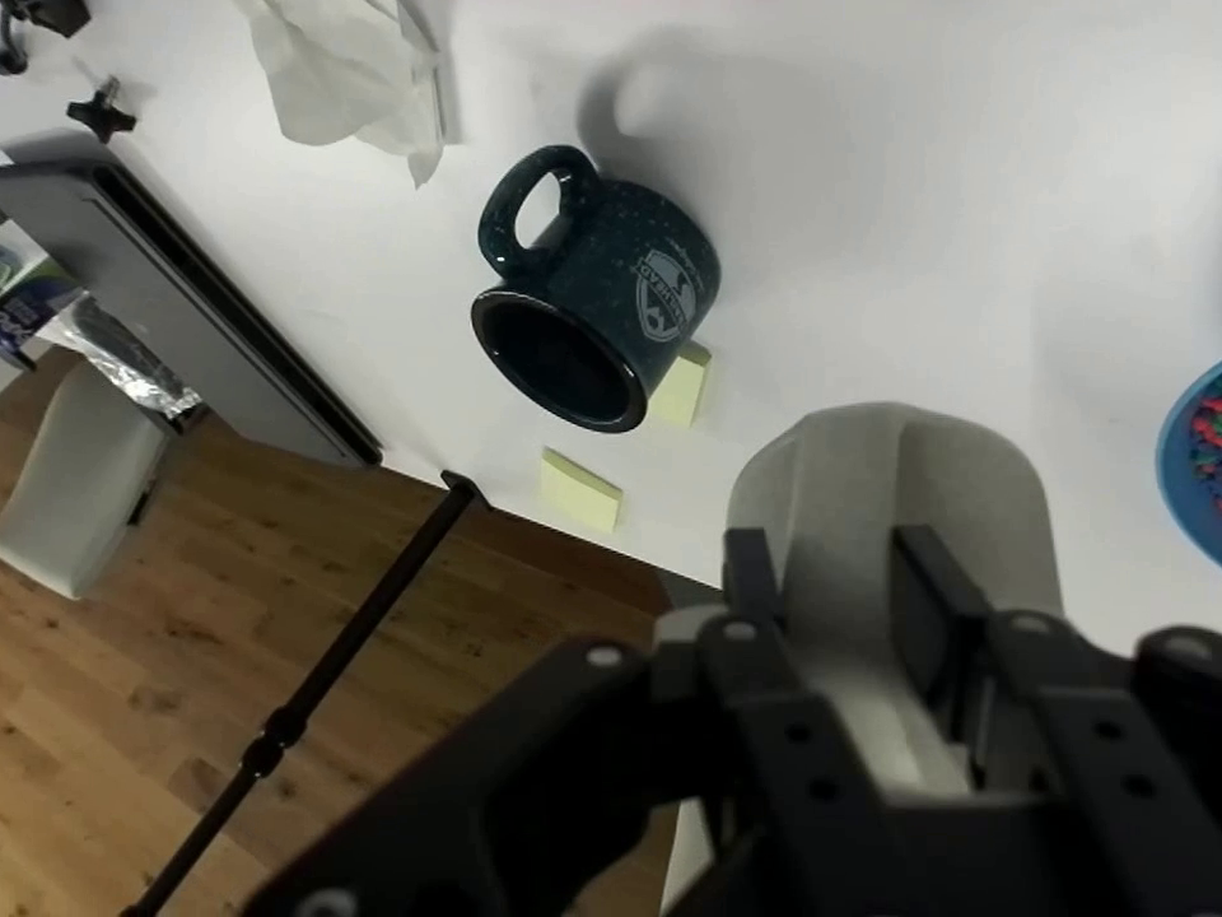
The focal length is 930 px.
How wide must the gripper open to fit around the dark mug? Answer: Roughly 11.4 cm.
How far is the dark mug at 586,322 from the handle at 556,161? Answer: Roughly 8.3 cm.
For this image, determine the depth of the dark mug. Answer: Roughly 43.8 cm.
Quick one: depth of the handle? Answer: Roughly 45.2 cm.
